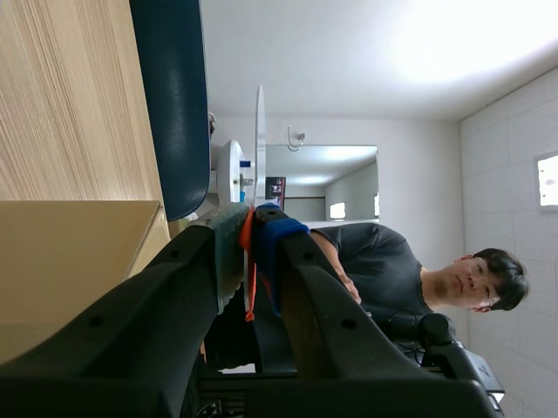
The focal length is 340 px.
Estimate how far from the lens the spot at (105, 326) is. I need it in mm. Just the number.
60
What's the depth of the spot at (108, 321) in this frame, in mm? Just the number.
61
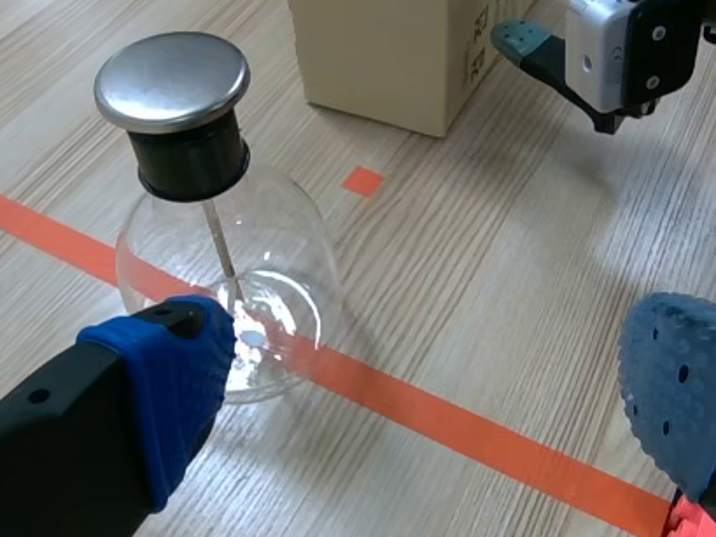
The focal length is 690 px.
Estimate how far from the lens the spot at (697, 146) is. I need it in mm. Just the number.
397
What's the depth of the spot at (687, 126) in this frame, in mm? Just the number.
408
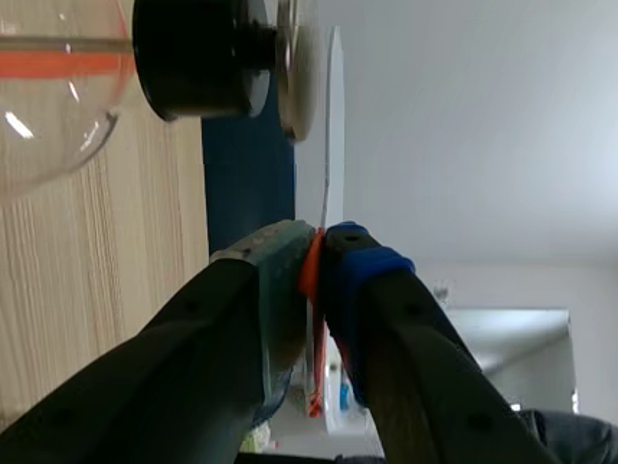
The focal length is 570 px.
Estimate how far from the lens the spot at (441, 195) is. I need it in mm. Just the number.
2065
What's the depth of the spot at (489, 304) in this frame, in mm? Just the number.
2599
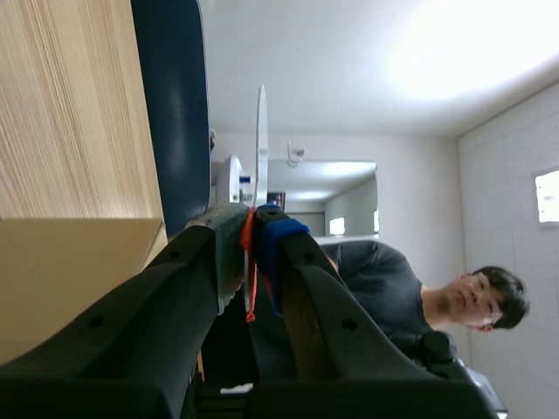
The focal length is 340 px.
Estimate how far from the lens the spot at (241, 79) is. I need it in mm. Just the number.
1911
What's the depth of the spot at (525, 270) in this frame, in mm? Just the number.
2056
